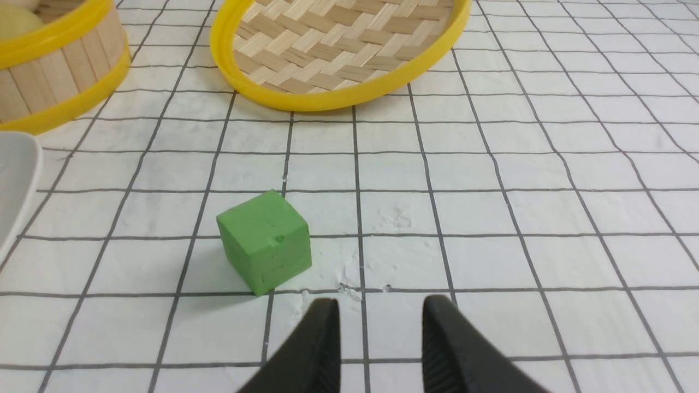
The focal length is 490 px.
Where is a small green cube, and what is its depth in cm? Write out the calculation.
Location: (263, 228)
Endpoints: (244, 202), (289, 278)
Span in pixels = √((289 − 244)² + (278 − 202)²) = 88 px
True span ≈ 4.6 cm
Depth = focal length × true span ÷ span in pixels = 490 × 4.6 ÷ 88 = 25.6 cm
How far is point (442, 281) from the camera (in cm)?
26.8
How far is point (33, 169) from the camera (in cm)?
28.9
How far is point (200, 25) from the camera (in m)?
0.49
